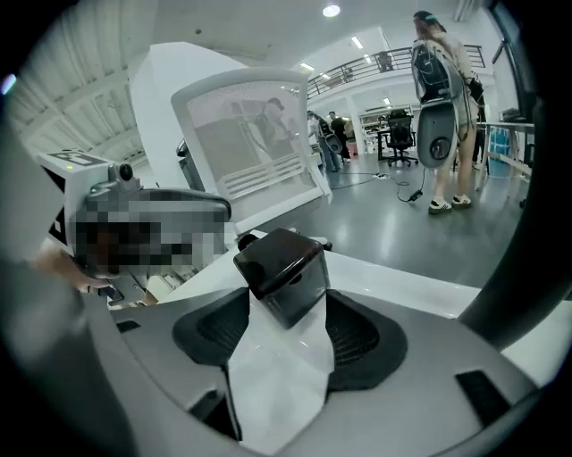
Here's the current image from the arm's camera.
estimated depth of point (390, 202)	115 cm.
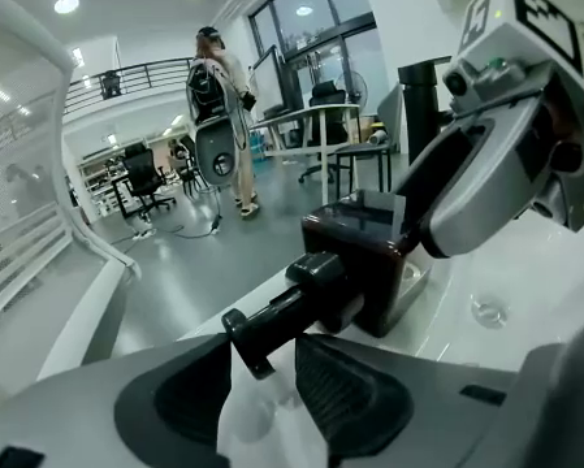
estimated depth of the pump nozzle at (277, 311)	10 cm.
